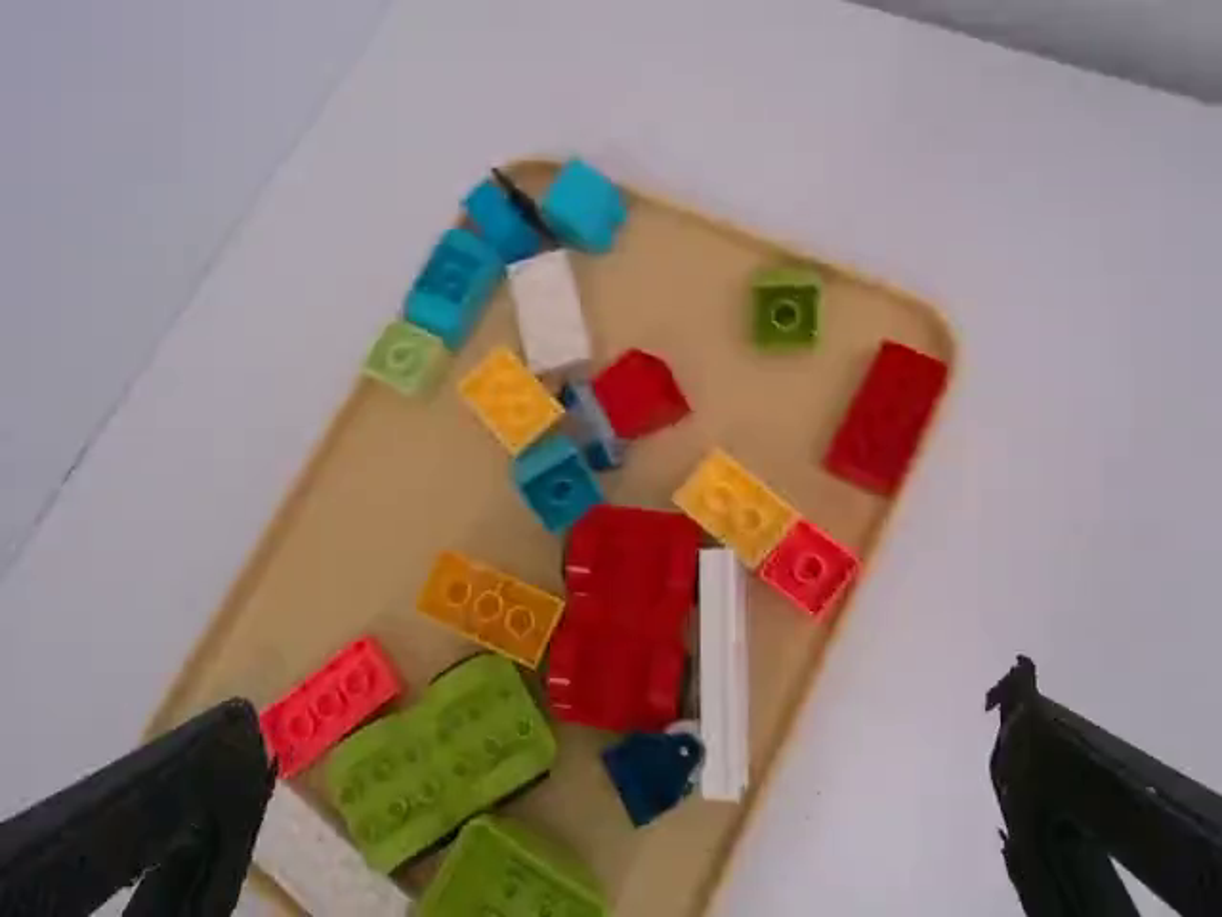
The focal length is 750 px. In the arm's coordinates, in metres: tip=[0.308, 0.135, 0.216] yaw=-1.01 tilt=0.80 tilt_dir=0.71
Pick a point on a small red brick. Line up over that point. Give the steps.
Small red brick: pixel (808, 566)
Spot straight below the gripper: (709, 730)
Gap right in the image ≈ 0.044 m
Gap up in the image ≈ 0.067 m
Image right, in the arm's axes = (cos(yaw), sin(yaw)) = (cos(-1.01), sin(-1.01)) = (0.532, -0.847)
Image up, in the arm's axes = (-sin(yaw), cos(yaw)) = (0.847, 0.532)
Move = gap right × image right + gap up × image up = 0.044 × (0.532, -0.847) + 0.067 × (0.847, 0.532) = (0.080, -0.002) m
Target = tip + move = (0.308, 0.135) + (0.080, -0.002) = (0.388, 0.133) m
Length of the move = √(0.080² + (-0.002)²) = 0.080 m
Lined up before the move (within 0.02 m)? 0.080 ≥ 0.02, so no
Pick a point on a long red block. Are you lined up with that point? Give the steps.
Long red block: pixel (886, 413)
Spot straight below the gripper: (709, 730)
Gap right in the image ≈ 0.084 m
Gap up in the image ≈ 0.133 m
Image right, in the arm's axes = (cos(yaw), sin(yaw)) = (cos(-1.01), sin(-1.01)) = (0.532, -0.847)
Image up, in the arm's axes = (-sin(yaw), cos(yaw)) = (0.847, 0.532)
Move = gap right × image right + gap up × image up = 0.084 × (0.532, -0.847) + 0.133 × (0.847, 0.532) = (0.157, 0.000) m
Target = tip + move = (0.308, 0.135) + (0.157, 0.000) = (0.465, 0.135) m
Length of the move = √(0.157² + 0.000²) = 0.157 m
Lined up (within 0.02 m)? 0.157 ≥ 0.02, so no
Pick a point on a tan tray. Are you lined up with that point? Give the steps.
Tan tray: pixel (428, 507)
Spot straight below the gripper: (709, 730)
Gap right in the image ≈ -0.138 m
Gap up in the image ≈ 0.106 m
Image right, in the arm's axes = (cos(yaw), sin(yaw)) = (cos(-1.01), sin(-1.01)) = (0.532, -0.847)
Image up, in the arm's axes = (-sin(yaw), cos(yaw)) = (0.847, 0.532)
Move = gap right × image right + gap up × image up = -0.138 × (0.532, -0.847) + 0.106 × (0.847, 0.532) = (0.016, 0.173) m
Target = tip + move = (0.308, 0.135) + (0.016, 0.173) = (0.324, 0.308) m
Length of the move = √(0.016² + 0.173²) = 0.174 m
Lined up (within 0.02 m)? 0.174 ≥ 0.02, so no
